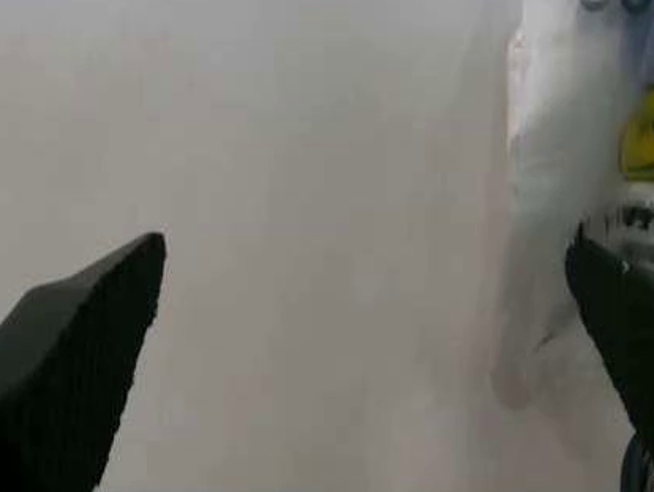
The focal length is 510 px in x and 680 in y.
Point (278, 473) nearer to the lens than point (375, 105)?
No
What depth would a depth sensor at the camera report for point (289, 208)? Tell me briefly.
Around 0.457m.
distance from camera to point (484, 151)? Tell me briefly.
I'd estimate 0.442m.
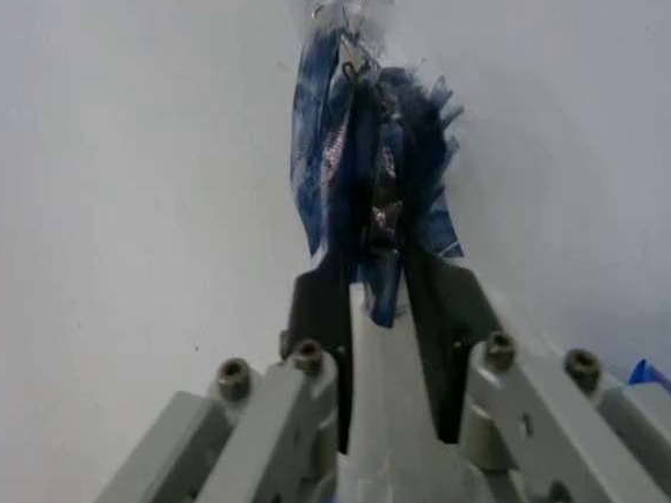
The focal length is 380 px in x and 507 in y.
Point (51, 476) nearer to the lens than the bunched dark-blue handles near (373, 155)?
No
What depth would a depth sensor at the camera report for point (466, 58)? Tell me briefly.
Around 0.148m.
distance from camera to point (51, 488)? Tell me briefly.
I'd estimate 0.284m.
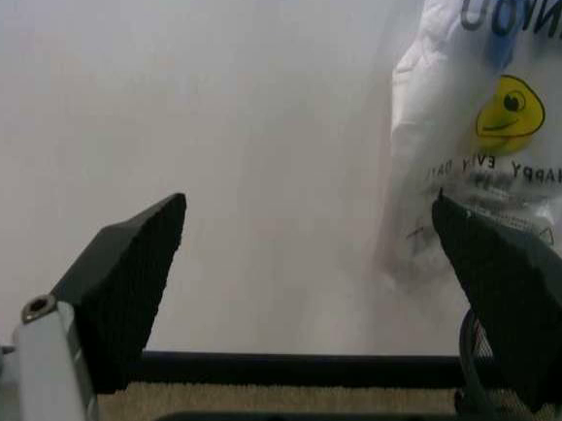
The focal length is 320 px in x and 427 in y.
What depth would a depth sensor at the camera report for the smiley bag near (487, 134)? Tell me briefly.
Around 0.417m.
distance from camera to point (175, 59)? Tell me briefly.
I'd estimate 0.416m.
